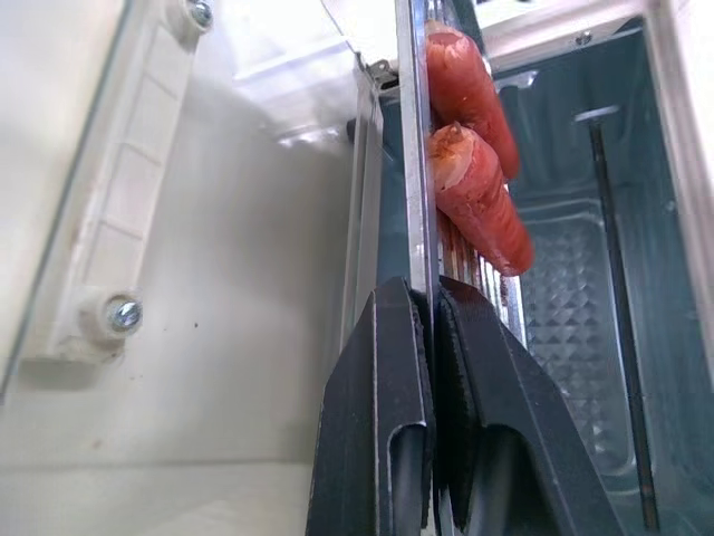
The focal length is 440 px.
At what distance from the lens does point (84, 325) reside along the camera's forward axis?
143 mm

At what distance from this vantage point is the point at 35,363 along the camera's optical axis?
12.8 centimetres

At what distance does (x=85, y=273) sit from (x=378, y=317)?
11.7 centimetres

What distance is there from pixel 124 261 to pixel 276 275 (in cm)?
9.6

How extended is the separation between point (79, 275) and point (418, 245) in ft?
0.384

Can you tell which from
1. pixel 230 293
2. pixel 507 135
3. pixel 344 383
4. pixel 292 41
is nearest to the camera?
pixel 344 383

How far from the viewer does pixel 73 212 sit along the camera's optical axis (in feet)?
0.468

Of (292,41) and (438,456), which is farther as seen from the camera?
(292,41)

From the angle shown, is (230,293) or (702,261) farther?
(230,293)

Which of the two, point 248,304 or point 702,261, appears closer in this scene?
point 702,261

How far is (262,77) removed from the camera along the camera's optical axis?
10.20 inches

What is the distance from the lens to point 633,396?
0.292 metres

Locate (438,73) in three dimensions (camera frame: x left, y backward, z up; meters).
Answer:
(-0.023, -0.114, 0.051)

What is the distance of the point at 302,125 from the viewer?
29.3 cm

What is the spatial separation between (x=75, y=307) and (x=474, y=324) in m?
0.129

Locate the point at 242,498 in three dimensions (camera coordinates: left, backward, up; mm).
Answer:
(49, -199, -105)

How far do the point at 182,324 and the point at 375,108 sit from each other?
174mm

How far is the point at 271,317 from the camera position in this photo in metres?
0.235

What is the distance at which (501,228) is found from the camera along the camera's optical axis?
13.1 cm

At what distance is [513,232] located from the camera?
0.141 metres

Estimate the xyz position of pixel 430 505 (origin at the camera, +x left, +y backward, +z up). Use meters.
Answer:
(-0.011, -0.063, -0.034)

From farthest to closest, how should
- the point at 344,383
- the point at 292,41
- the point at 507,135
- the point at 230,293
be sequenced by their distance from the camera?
the point at 292,41
the point at 230,293
the point at 507,135
the point at 344,383

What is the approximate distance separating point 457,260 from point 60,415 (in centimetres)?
12.9
